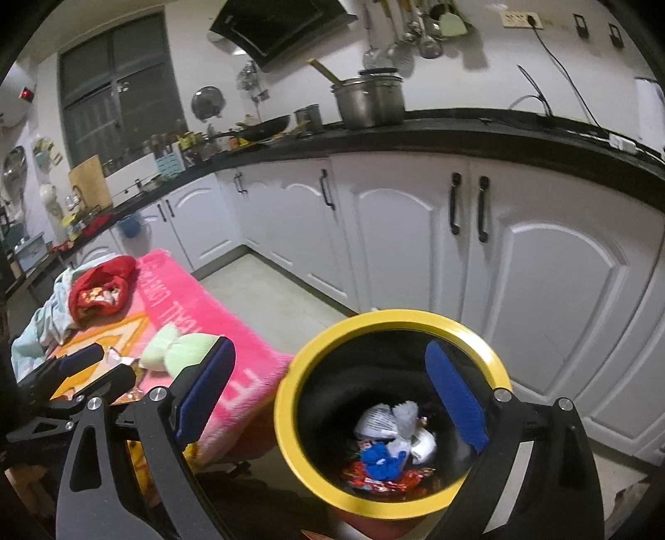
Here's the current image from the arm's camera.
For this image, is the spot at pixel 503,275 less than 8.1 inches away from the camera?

No.

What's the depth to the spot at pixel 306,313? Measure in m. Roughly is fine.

1.21 metres.

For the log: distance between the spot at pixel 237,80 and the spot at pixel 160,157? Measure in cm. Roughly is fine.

95 centimetres.

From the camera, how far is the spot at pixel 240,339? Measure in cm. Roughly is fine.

32 centimetres.

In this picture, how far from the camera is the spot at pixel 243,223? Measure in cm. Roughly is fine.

159 centimetres.

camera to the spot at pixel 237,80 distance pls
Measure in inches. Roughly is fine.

66 inches.

